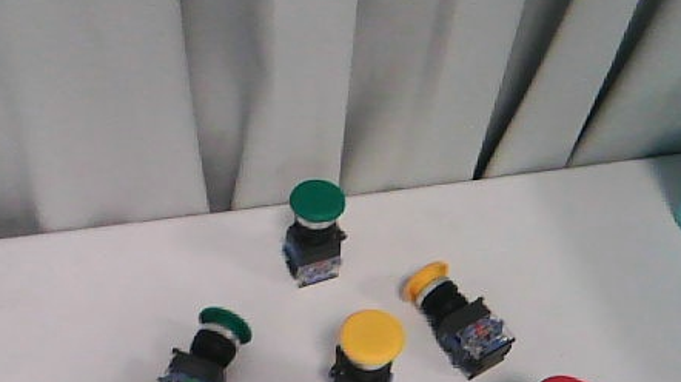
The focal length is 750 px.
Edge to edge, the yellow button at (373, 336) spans 4 centimeters.
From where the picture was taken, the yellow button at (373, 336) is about 44 centimeters away.
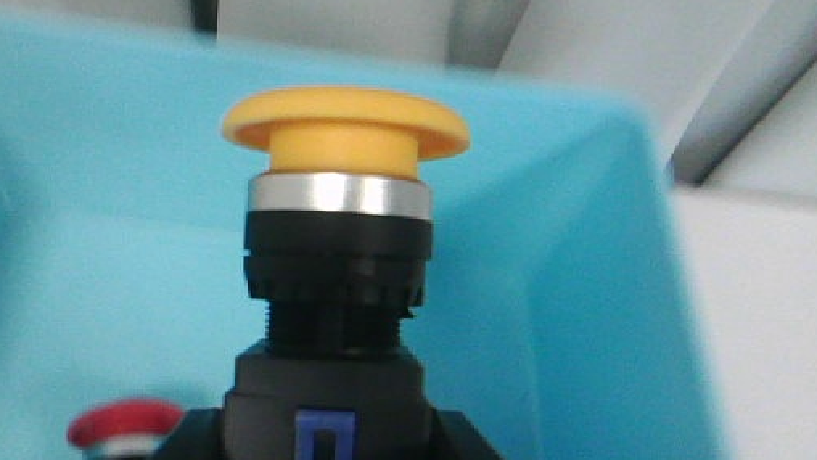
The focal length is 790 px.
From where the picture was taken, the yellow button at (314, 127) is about 11 centimeters away.
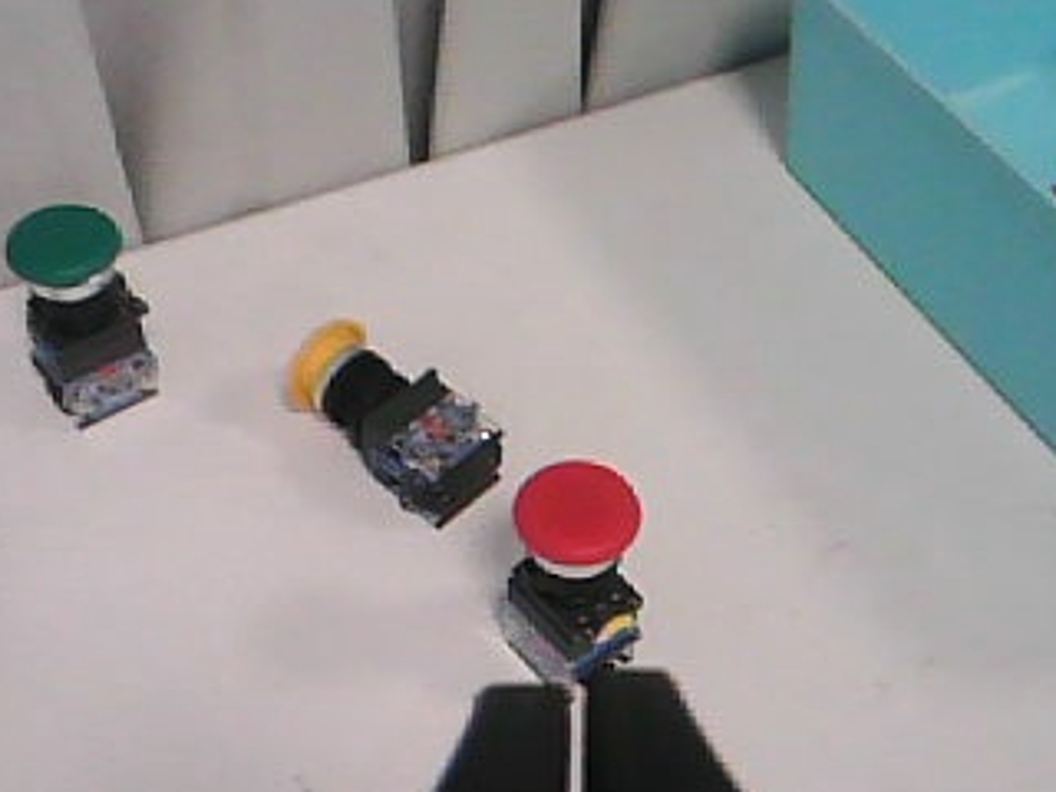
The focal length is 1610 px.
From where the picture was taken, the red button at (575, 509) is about 47 centimeters away.
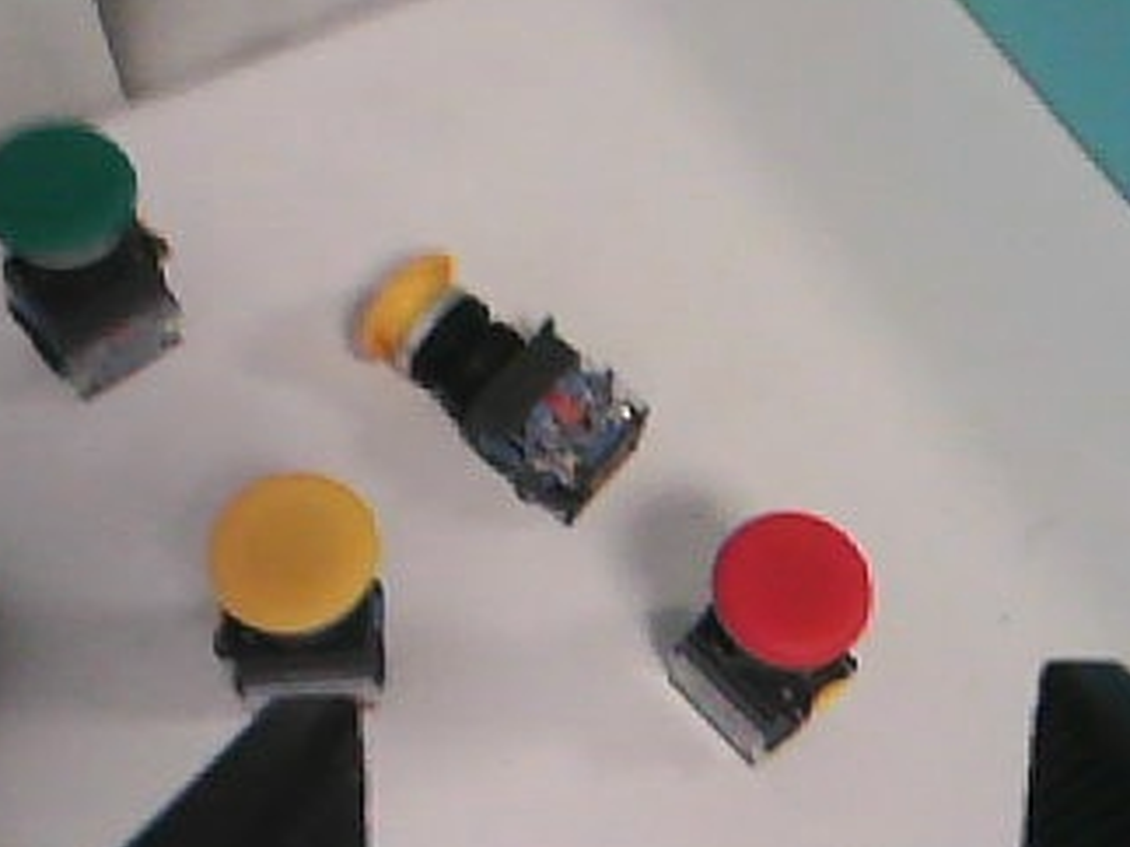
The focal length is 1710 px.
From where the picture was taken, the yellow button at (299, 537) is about 39 centimeters away.
